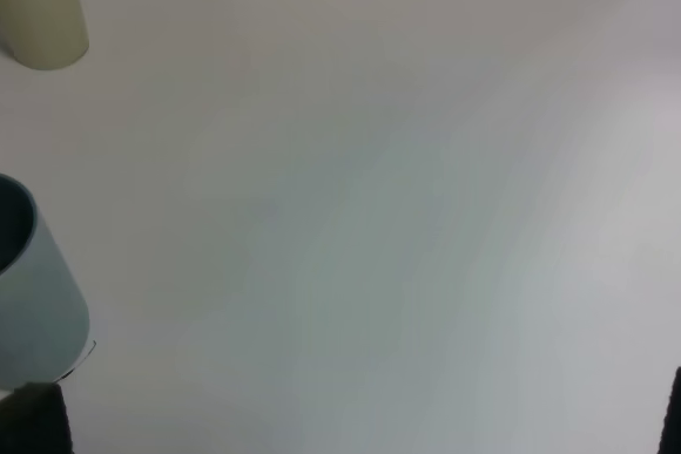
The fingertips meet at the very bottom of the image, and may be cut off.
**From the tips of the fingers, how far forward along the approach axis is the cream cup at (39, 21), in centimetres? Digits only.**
33.0

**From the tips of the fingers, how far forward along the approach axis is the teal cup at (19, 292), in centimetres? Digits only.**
13.1

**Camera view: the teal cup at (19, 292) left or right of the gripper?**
left

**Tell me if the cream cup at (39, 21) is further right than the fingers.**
nope

